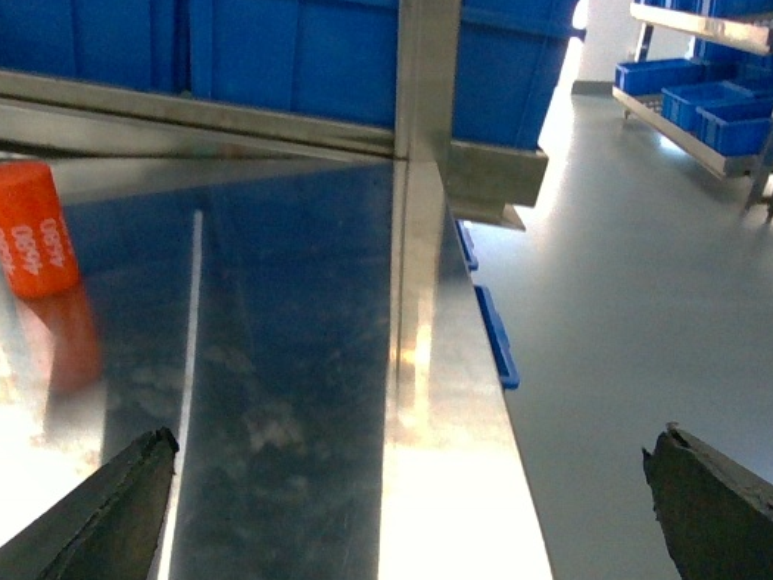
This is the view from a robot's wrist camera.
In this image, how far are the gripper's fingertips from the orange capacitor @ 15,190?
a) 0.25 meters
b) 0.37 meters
b

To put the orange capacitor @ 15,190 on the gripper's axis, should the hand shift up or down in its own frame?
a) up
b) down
b

